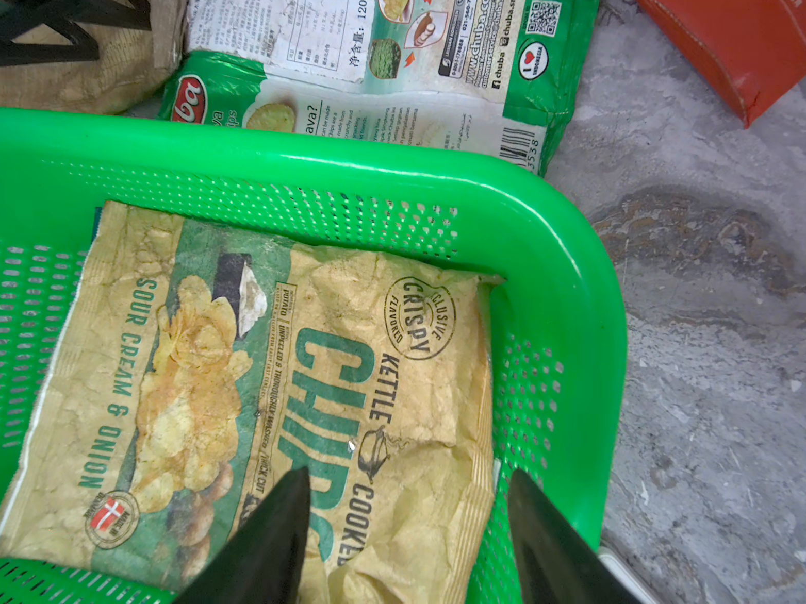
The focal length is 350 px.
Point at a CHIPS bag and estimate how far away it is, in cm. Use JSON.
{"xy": [201, 386], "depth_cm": 21.5}
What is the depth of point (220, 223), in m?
0.221
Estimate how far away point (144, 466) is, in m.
0.212
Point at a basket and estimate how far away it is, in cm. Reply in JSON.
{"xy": [308, 151], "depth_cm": 14.3}
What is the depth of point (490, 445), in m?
0.180
